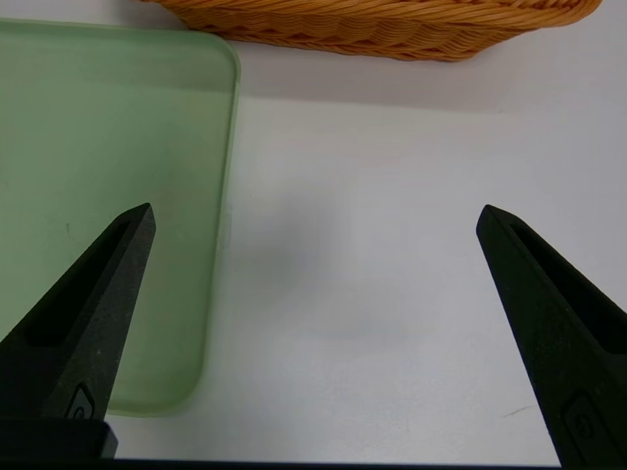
What is the distance between the camera and the surface at x=190, y=339? Answer in cm. Format: JSON -> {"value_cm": 26.9}
What is the distance between the camera and the surface at x=328, y=357? Answer in cm. Format: JSON -> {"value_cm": 27.5}
I need to know if the surface at x=340, y=444 is closer than 40 cm to the camera. Format: JSON -> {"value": true}
